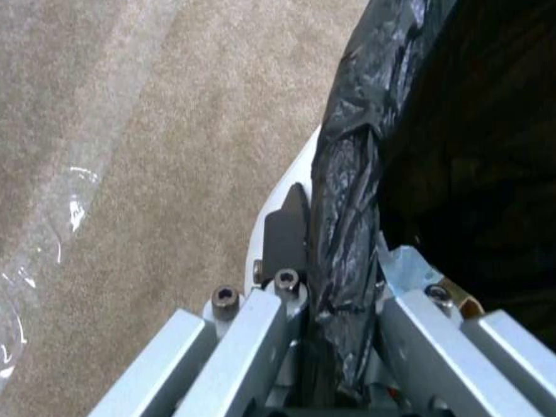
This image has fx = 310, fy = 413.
Operator: What's the distance to the surface at column 70, row 411 from the camera position?
Robot: Approx. 11.8 inches.
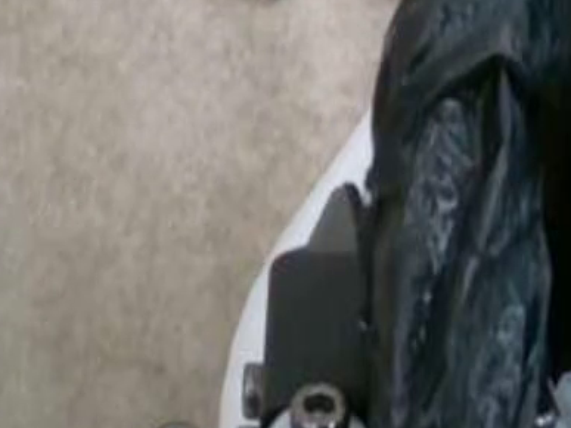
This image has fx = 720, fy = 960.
Operator: What's the distance to the surface at column 182, row 313 from the camera position?
Robot: Approx. 17.0 inches.
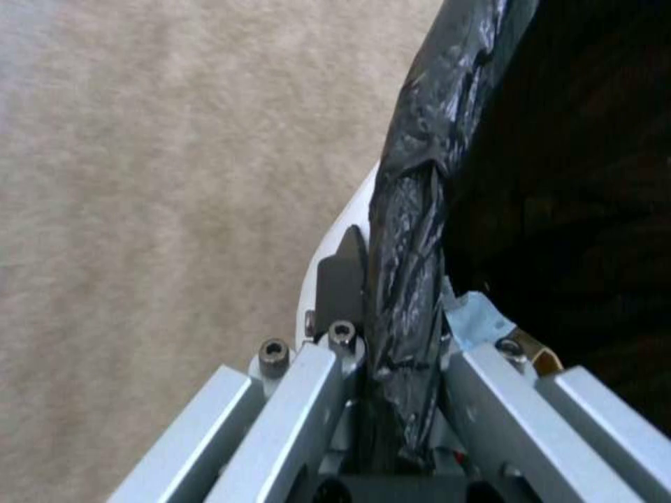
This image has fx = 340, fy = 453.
Operator: What's the distance to the surface at column 138, row 151 from the camera position?
Robot: Approx. 13.7 inches.
